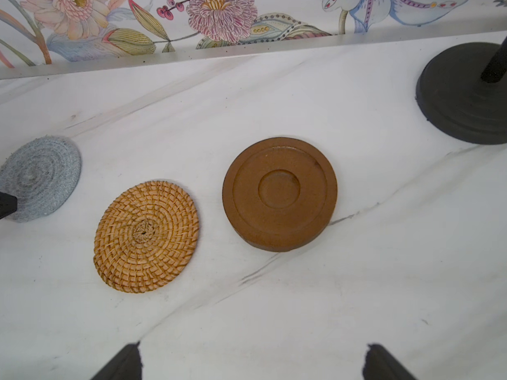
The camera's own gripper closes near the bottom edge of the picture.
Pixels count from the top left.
<question>how far left-right is the woven tan disc @ (x=147, y=231) relative to the hand
Measure in millimeters.</question>
<answer>left by 104</answer>
<question>Which is closer to your fingertips, the brown wooden disc @ (x=279, y=184) or the woven coaster @ (x=40, y=172)?</question>
<answer>brown wooden disc</answer>
<question>how far forward must the claw go to be level with the woven tan disc @ (x=147, y=231)
Measure in millimeters. Number only.</question>
<answer>169</answer>
